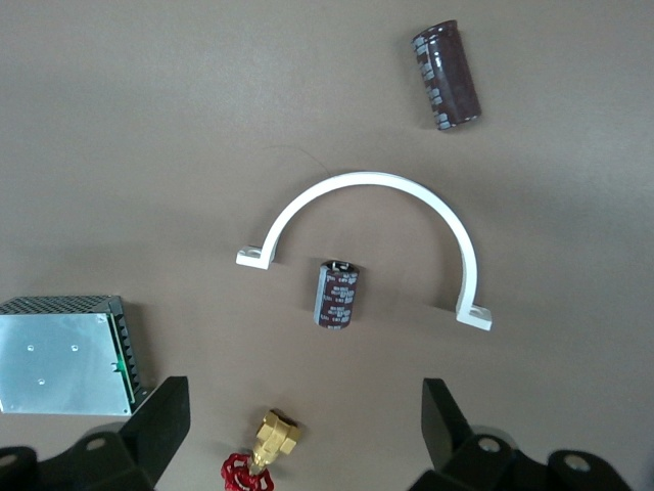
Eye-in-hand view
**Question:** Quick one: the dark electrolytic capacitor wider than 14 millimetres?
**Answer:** Yes

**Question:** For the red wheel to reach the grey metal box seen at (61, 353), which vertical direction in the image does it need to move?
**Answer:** up

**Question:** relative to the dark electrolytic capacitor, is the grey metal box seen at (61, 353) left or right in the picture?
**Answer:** left

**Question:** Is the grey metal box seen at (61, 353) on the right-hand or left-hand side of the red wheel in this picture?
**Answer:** left

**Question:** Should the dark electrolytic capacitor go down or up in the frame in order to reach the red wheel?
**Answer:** down

